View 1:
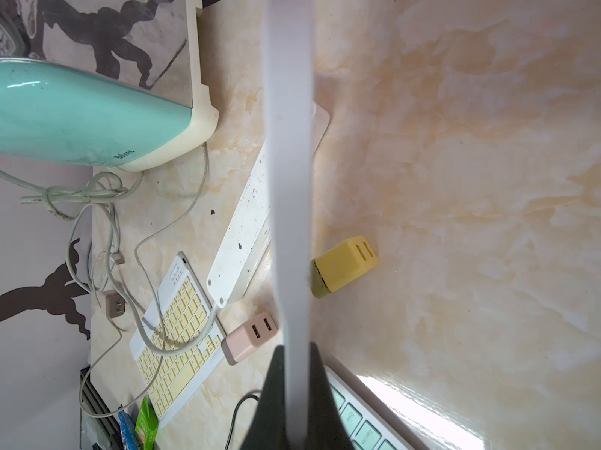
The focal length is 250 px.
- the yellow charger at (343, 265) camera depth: 19.4 centimeters
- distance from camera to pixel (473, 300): 18.0 centimeters
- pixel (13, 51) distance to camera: 17.5 centimeters
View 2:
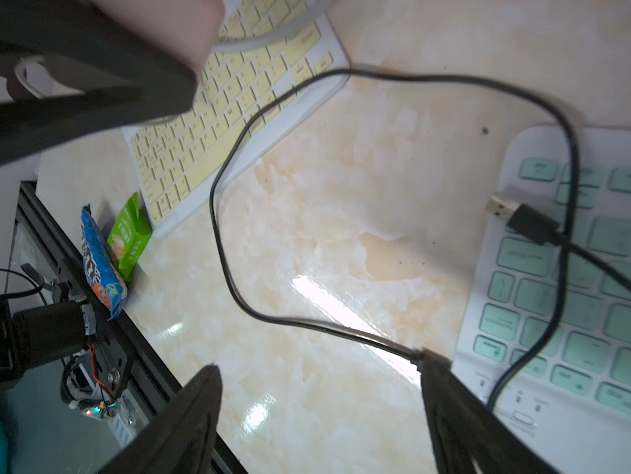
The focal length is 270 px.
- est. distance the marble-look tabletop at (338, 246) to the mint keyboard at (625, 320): 14.5 centimeters
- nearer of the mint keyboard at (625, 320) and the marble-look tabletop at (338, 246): the mint keyboard
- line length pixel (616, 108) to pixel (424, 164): 8.5 centimeters
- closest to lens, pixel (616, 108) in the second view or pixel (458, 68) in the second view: pixel (616, 108) in the second view
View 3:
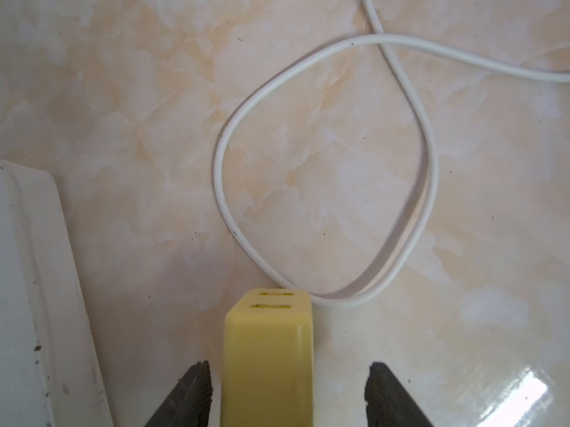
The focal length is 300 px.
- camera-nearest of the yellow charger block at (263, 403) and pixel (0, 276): the yellow charger block at (263, 403)
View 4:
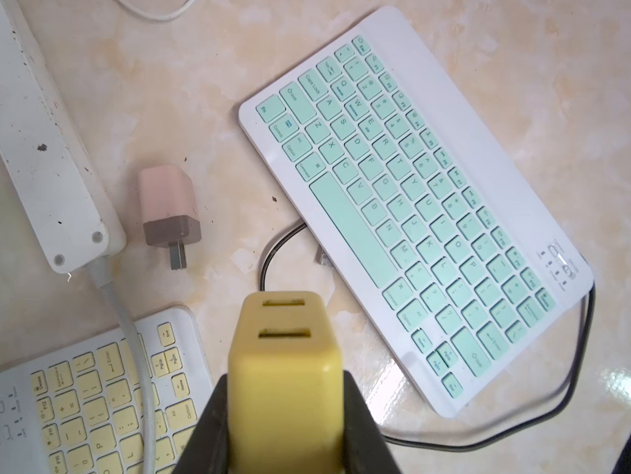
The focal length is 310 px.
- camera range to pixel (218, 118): 22.5 centimeters
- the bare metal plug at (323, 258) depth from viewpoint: 23.0 centimeters
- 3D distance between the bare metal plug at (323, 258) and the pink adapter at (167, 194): 11.4 centimeters
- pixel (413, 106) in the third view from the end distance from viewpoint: 16.0 centimeters
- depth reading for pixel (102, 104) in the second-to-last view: 13.7 centimeters
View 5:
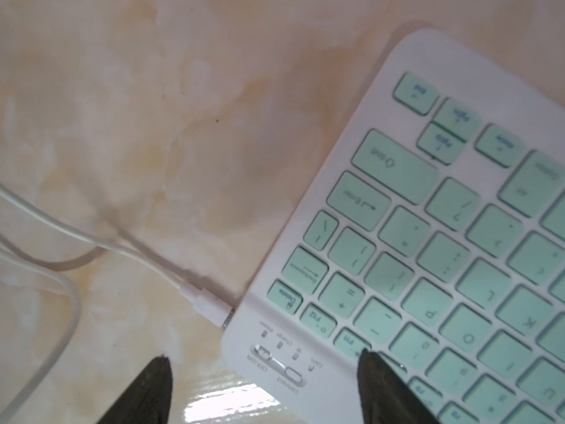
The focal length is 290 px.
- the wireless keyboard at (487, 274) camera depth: 12.0 centimeters
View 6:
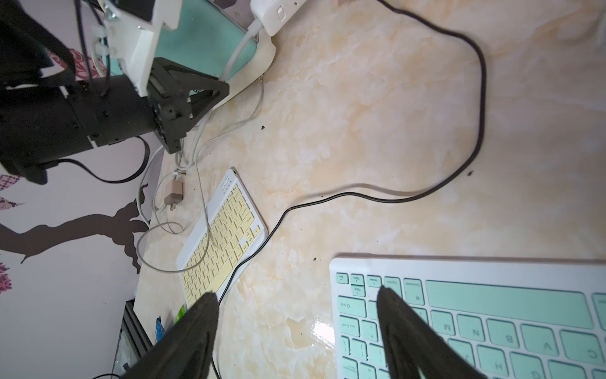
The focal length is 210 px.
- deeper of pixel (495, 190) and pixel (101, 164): pixel (101, 164)
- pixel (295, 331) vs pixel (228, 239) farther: pixel (228, 239)
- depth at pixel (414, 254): 19.1 centimeters
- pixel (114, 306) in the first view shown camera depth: 47.0 centimeters
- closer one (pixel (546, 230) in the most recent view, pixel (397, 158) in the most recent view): pixel (546, 230) in the most recent view
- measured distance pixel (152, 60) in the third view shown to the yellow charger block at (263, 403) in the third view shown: 13.7 centimeters
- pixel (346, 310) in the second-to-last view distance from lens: 12.8 centimeters
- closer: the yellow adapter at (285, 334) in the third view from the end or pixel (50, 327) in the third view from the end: the yellow adapter at (285, 334) in the third view from the end
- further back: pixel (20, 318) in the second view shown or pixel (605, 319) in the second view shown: pixel (20, 318) in the second view shown
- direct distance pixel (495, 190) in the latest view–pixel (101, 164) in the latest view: 78.7 centimeters
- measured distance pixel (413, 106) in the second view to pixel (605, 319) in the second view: 13.9 centimeters
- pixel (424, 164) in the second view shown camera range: 15.9 centimeters
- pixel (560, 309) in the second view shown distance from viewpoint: 12.8 centimeters
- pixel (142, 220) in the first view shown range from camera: 42.6 centimeters
